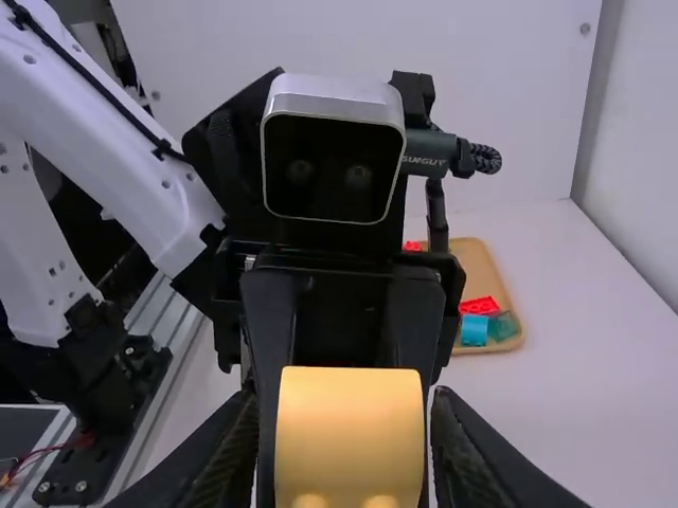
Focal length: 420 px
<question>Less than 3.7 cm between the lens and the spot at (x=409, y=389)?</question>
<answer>no</answer>
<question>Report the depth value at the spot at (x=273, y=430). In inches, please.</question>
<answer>4.2 in</answer>
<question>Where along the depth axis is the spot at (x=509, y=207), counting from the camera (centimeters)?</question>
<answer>82.7 cm</answer>
